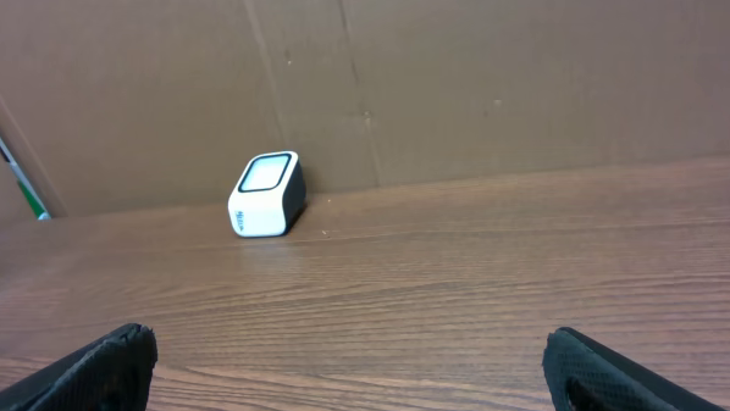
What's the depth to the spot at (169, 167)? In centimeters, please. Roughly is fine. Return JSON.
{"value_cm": 77}

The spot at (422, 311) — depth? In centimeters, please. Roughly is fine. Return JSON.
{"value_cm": 37}

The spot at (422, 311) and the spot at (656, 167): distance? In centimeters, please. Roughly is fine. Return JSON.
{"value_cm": 39}

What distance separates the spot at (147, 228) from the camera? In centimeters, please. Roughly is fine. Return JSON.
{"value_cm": 71}

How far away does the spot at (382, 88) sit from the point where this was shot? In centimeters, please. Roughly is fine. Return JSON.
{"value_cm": 59}

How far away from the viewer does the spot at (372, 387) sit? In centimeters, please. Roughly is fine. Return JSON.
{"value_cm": 31}

